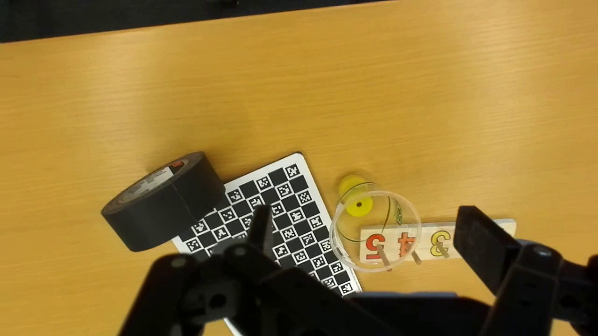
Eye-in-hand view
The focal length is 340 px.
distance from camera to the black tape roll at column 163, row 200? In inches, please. 12.8 in.
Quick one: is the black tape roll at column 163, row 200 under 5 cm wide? No.
